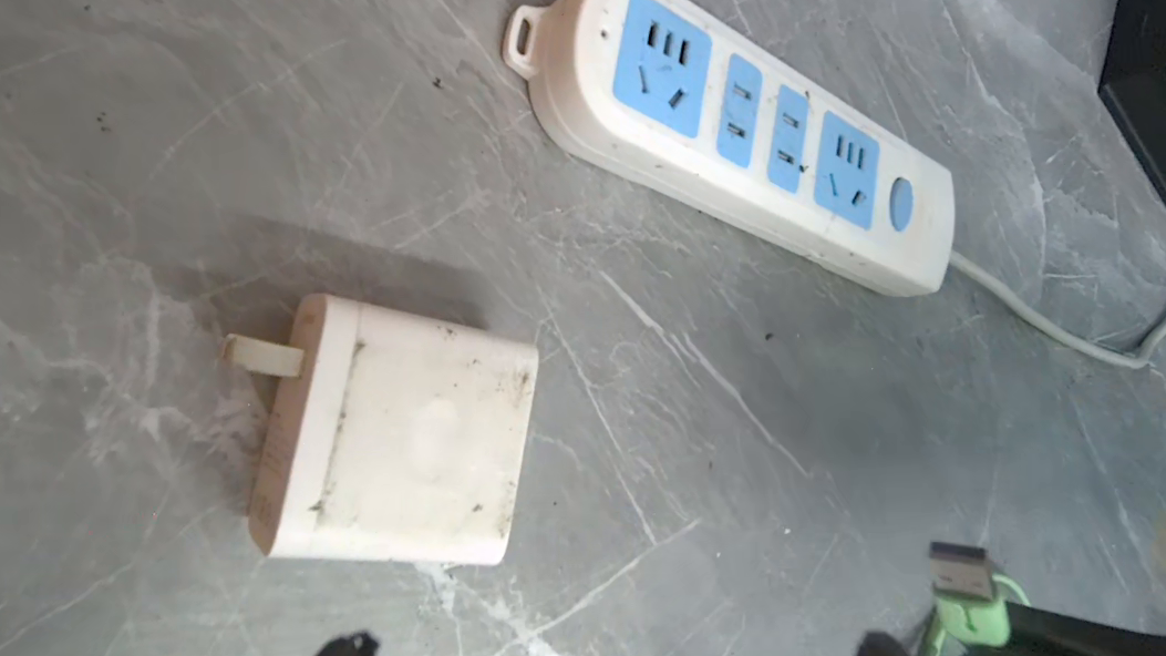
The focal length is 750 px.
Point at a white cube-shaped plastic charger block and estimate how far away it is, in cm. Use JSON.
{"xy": [398, 421], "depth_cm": 17.1}
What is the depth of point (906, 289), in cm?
30.7
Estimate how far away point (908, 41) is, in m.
0.35
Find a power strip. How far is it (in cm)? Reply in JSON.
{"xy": [656, 93], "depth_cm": 22.4}
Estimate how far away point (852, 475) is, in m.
0.31
